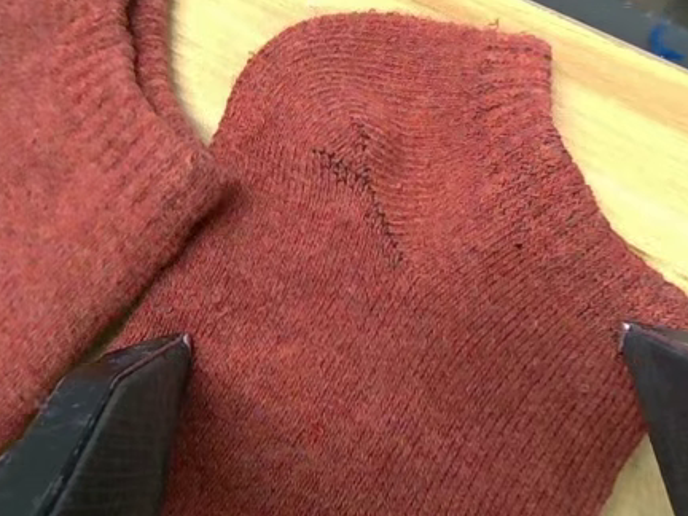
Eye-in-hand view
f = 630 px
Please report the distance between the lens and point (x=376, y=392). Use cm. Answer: 9.7 cm
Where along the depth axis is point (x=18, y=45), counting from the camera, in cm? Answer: 12.4 cm
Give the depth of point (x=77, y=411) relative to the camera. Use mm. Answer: 69 mm
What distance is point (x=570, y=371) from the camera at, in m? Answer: 0.098 m
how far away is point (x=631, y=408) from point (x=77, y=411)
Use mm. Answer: 80 mm
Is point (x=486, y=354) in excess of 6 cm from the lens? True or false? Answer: true
